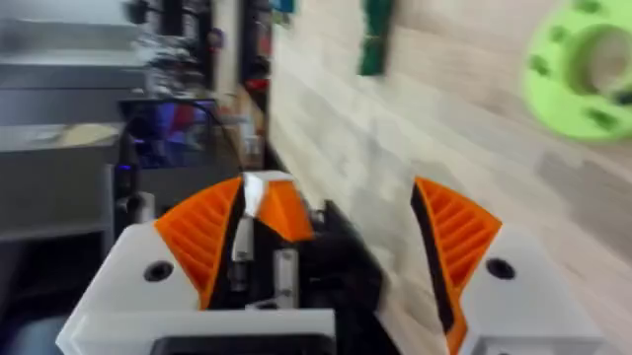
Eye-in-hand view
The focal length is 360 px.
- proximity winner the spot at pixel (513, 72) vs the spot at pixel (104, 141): The spot at pixel (513, 72).
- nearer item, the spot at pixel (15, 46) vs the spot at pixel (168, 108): The spot at pixel (168, 108).
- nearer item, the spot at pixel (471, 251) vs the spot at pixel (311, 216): The spot at pixel (471, 251).
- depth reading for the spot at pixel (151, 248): 0.124 meters.
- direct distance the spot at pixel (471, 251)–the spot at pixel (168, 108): 1.474 meters.
